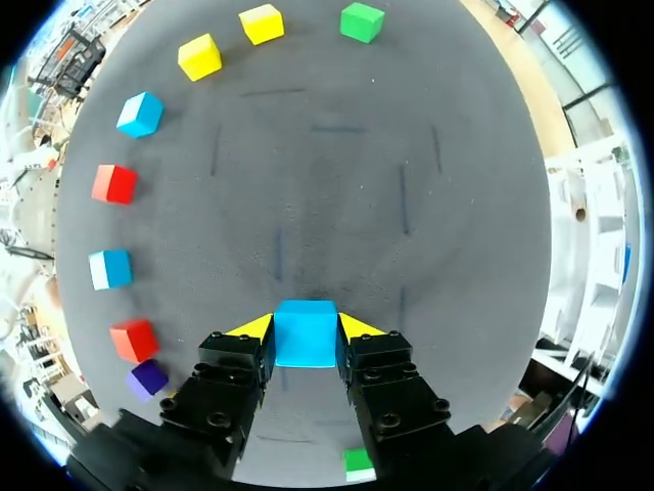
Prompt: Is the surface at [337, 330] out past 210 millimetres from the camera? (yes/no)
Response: No.

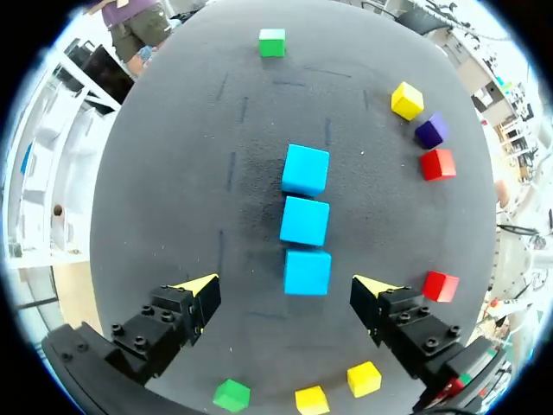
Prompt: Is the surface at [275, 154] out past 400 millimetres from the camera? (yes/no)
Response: No.

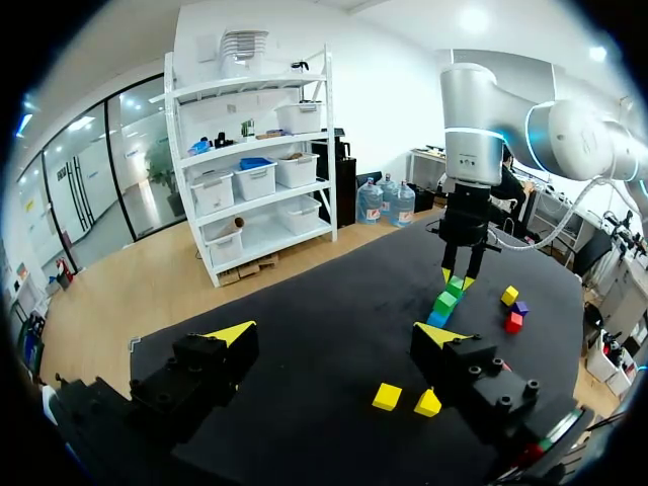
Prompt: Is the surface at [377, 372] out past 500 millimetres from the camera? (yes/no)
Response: No.

